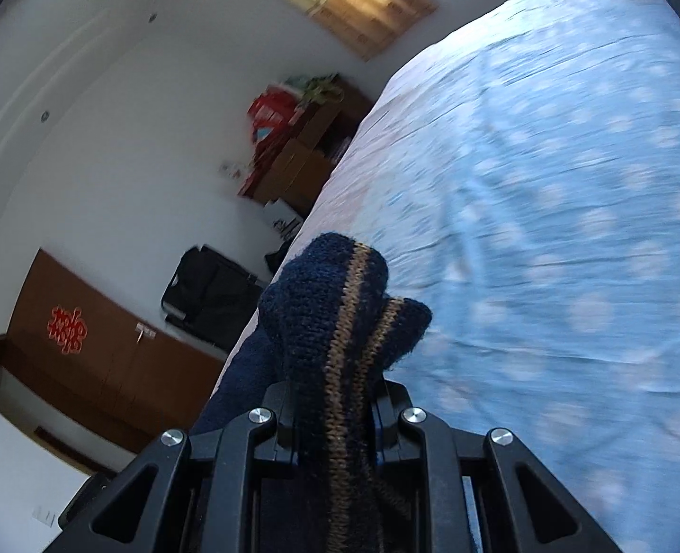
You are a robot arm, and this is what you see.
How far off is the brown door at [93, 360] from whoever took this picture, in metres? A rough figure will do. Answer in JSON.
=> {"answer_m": 1.36}
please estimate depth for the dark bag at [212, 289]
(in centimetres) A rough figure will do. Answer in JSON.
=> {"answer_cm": 179}
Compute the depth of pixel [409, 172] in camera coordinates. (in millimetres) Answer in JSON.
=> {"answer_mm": 415}
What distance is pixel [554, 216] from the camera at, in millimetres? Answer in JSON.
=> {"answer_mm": 175}
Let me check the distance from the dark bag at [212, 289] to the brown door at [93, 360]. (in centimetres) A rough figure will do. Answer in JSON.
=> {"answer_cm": 103}
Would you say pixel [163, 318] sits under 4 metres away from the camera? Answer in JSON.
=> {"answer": true}
